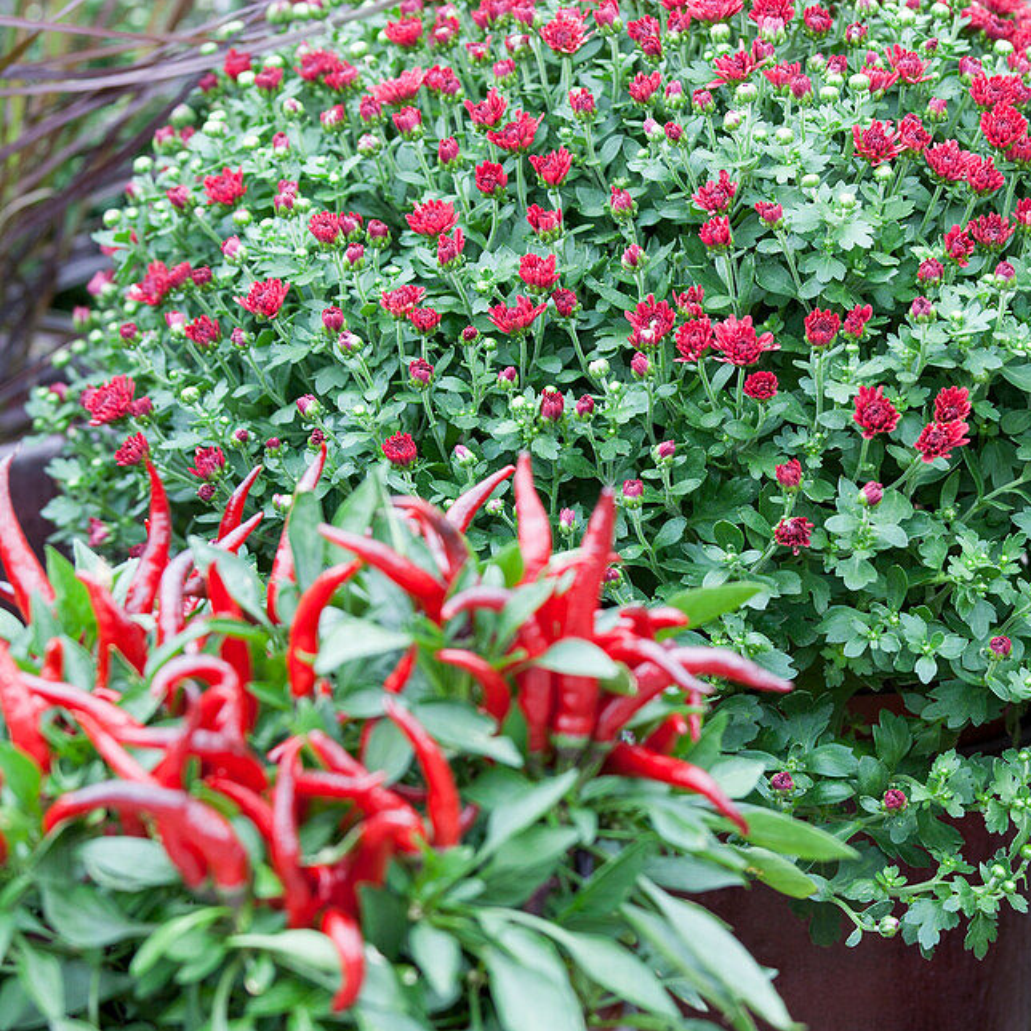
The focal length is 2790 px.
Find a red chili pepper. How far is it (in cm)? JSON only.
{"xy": [583, 618], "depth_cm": 87.6}
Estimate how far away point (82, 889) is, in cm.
84.7
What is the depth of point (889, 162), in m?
1.061
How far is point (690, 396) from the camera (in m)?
1.067
